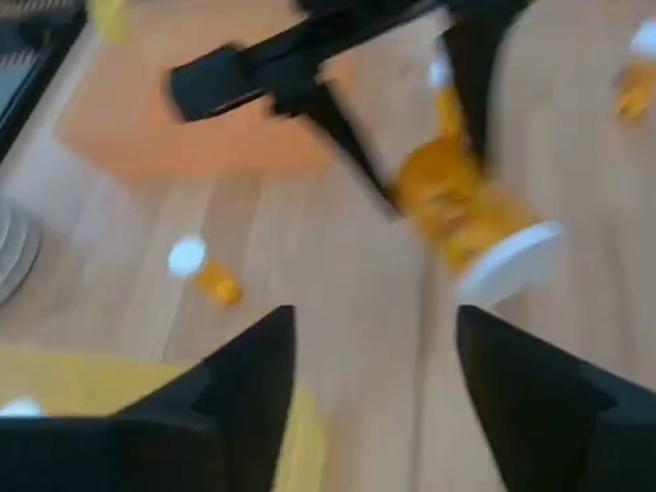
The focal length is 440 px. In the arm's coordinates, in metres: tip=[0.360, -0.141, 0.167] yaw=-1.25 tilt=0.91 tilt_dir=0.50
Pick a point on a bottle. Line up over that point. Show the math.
Bottle: at (190, 264)
Where the gripper would land: (423, 434)
Gap right in the image ≈ -0.135 m
Gap up in the image ≈ 0.098 m
Image right, in the arm's axes = (cos(yaw), sin(yaw)) = (cos(-1.25), sin(-1.25)) = (0.315, -0.949)
Image up, in the arm's axes = (-sin(yaw), cos(yaw)) = (0.949, 0.315)
Move = gap right × image right + gap up × image up = -0.135 × (0.315, -0.949) + 0.098 × (0.949, 0.315) = (0.050, 0.159) m
New position = tip + move = (0.360, -0.141) + (0.050, 0.159) = (0.410, 0.018) m
Distance to move = √(0.050² + 0.159²) = 0.167 m
Lined up before moving (within 0.02 m)? 0.167 ≥ 0.02, so no
